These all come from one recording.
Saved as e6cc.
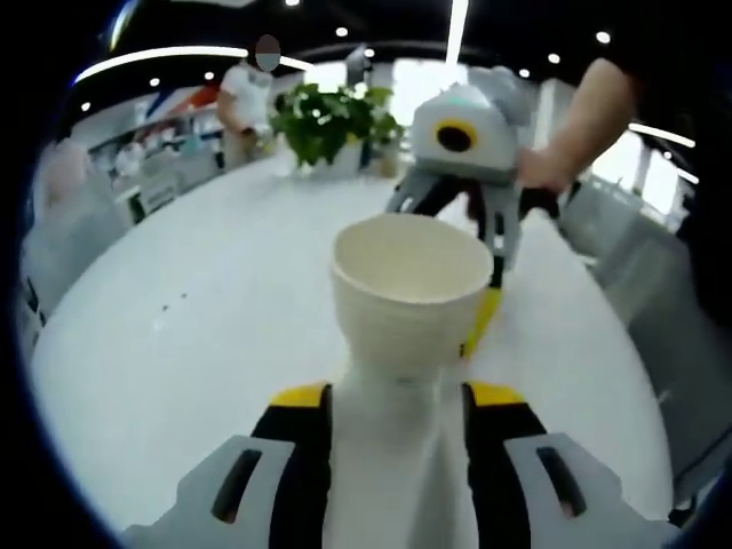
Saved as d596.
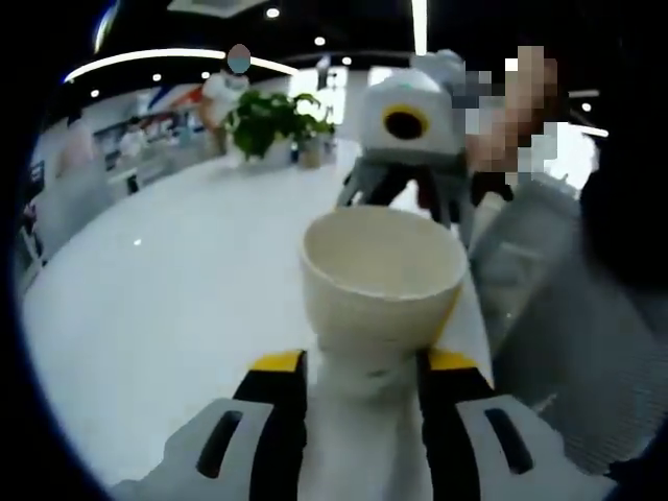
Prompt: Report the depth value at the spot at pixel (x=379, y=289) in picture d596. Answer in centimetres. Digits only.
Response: 12.9

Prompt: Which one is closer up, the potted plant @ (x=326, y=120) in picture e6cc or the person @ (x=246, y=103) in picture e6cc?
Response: potted plant

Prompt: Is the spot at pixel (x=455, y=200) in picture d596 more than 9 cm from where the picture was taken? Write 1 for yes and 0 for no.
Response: 1

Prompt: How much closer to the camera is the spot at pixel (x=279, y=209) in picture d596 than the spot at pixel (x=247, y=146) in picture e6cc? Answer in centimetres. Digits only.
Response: 65.0

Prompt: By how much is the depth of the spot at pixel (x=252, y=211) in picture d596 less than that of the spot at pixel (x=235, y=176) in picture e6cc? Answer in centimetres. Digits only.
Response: 38.2

